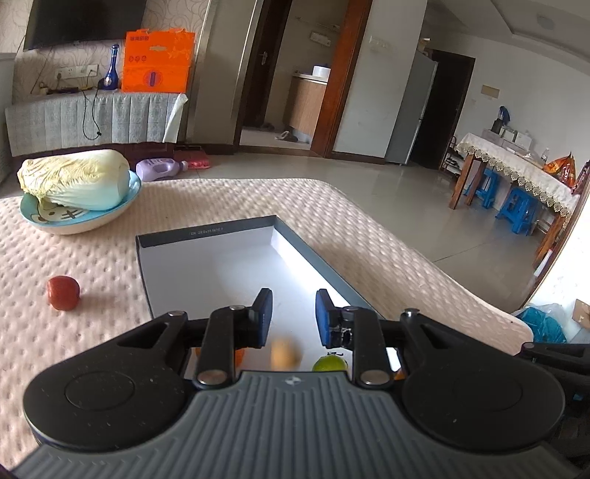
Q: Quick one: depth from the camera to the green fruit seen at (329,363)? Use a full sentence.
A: Relative to the camera, the green fruit seen at (329,363) sits at a depth of 0.192 meters.
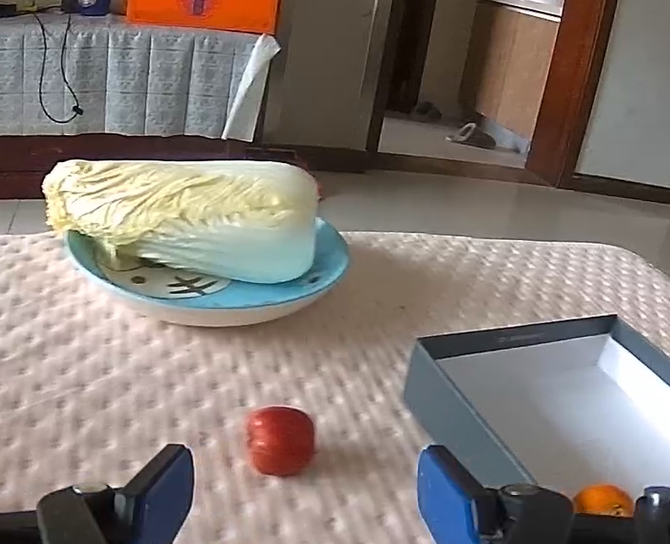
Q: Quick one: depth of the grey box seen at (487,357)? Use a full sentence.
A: Relative to the camera, the grey box seen at (487,357) sits at a depth of 0.375 meters.
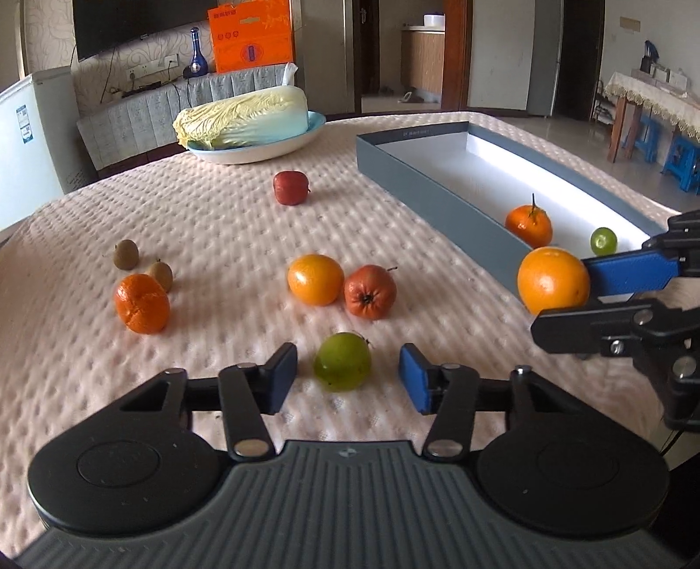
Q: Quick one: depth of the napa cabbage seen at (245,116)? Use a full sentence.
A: Relative to the camera, the napa cabbage seen at (245,116) sits at a depth of 0.384 meters.
